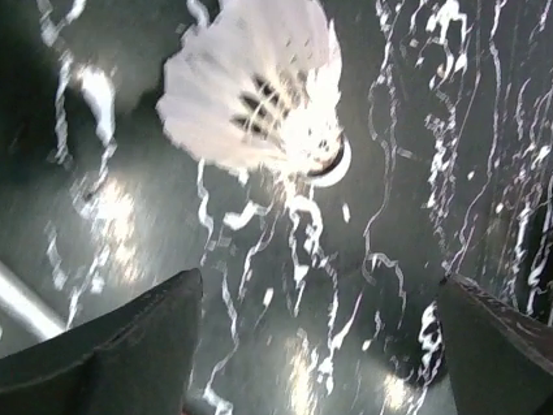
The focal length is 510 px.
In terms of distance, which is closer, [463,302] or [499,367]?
[499,367]

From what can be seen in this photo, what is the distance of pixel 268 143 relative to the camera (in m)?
0.225

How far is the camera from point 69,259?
197 millimetres

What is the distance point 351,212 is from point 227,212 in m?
0.074

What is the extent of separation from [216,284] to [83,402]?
15.4 centimetres

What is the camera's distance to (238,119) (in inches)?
8.41

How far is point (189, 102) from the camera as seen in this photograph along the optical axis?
20.2cm

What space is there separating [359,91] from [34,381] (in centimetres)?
20.5

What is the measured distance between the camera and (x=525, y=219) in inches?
14.48

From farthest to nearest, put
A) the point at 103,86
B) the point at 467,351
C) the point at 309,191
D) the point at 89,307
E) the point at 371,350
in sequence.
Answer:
the point at 371,350, the point at 309,191, the point at 89,307, the point at 103,86, the point at 467,351

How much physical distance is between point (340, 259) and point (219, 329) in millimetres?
75

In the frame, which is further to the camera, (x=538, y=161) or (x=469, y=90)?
(x=538, y=161)

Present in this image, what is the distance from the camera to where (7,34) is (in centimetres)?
16.5

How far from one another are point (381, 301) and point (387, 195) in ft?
0.224

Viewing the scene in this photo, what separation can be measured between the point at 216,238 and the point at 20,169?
82 millimetres

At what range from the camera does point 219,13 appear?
0.197m

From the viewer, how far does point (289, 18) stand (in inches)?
8.36

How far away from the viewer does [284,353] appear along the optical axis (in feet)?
0.895

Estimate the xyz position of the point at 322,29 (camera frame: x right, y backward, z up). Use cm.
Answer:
(2.0, -22.2, 7.8)

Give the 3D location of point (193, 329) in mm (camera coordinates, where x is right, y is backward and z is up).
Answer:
(-23, -142, -34)

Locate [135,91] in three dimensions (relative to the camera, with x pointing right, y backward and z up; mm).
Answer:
(-51, -190, 42)

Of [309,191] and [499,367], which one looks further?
[309,191]

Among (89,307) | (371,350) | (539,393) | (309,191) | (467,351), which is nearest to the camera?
(539,393)
